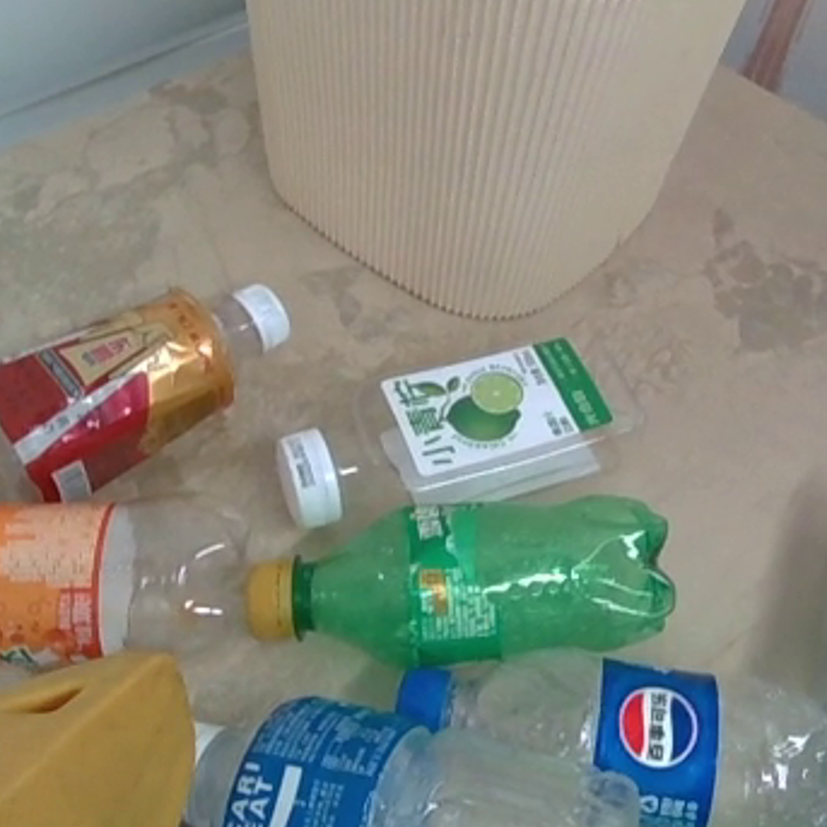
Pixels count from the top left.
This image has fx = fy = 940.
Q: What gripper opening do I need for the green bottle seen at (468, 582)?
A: 0.06 m.
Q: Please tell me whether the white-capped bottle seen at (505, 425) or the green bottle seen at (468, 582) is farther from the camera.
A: The white-capped bottle.
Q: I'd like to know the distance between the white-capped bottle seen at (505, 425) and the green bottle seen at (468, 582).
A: 0.08 m.
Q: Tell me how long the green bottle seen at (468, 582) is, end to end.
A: 0.15 m.
